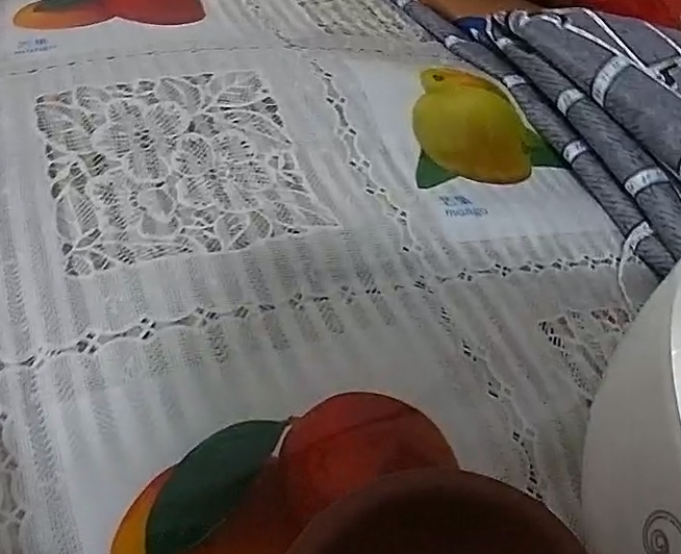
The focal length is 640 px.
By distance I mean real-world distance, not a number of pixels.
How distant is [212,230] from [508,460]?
10.1cm

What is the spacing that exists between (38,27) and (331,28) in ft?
0.42

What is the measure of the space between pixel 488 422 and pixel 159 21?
8.27 inches

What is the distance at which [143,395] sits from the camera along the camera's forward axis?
0.14 metres

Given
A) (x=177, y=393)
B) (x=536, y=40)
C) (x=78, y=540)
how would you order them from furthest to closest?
(x=536, y=40)
(x=177, y=393)
(x=78, y=540)

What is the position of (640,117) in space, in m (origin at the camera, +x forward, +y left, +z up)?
(0.213, -0.109, 0.064)

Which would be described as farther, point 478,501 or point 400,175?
point 400,175

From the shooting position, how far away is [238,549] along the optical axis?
122 millimetres

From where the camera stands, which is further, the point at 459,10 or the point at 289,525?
the point at 459,10

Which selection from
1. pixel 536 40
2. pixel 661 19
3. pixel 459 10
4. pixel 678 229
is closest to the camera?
pixel 678 229

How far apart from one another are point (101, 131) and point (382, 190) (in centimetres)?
9.2

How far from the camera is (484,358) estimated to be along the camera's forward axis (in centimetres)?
17.3

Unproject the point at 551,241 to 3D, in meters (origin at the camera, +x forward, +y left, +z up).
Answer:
(0.217, -0.073, 0.015)

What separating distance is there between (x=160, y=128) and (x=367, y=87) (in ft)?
0.27

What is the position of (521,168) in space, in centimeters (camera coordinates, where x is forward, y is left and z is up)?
(24.2, -7.0, 4.5)

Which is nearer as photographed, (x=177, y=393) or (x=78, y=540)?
(x=78, y=540)

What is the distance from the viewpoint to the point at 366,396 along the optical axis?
0.507 ft

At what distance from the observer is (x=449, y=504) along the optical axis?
11.5 centimetres

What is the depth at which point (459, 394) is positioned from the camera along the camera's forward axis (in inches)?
6.42

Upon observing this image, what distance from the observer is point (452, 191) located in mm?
218

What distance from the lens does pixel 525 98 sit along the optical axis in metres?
0.26

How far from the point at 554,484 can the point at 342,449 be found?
58 millimetres

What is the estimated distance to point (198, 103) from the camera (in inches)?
8.49
